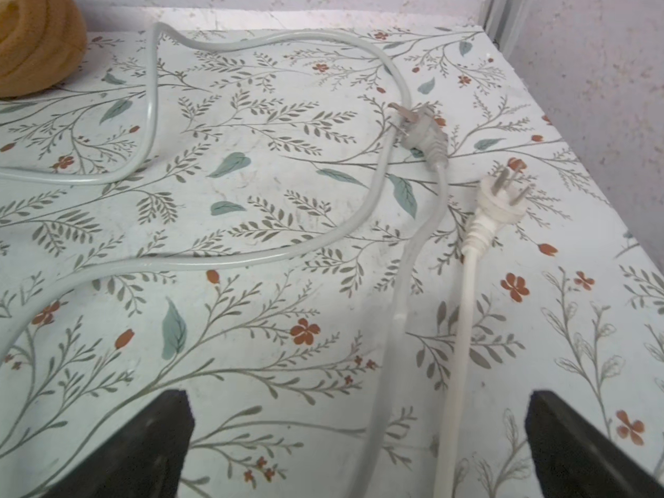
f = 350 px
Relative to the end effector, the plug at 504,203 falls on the right.
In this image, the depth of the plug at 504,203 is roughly 21.7 centimeters.
